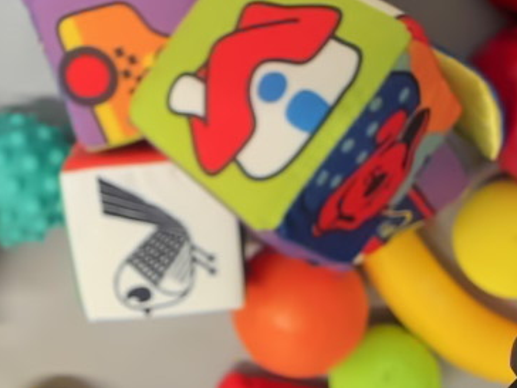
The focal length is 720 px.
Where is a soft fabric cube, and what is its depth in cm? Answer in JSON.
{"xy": [297, 94], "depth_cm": 22.3}
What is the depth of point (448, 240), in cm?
40.8
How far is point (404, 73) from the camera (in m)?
0.221
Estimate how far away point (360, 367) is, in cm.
38.6
